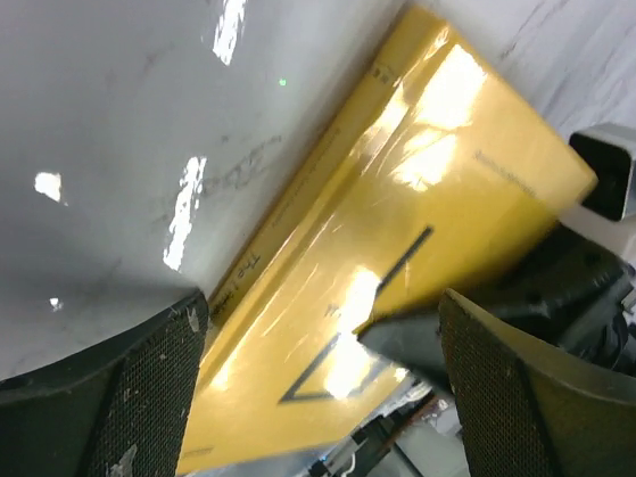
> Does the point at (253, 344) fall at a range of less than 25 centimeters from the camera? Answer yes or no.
yes
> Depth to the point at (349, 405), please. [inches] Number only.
10.2
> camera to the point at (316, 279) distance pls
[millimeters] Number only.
151
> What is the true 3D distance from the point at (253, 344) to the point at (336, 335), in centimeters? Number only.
4.2
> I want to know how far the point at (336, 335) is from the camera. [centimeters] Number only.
18.5
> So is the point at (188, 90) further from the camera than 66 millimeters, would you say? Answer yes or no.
yes
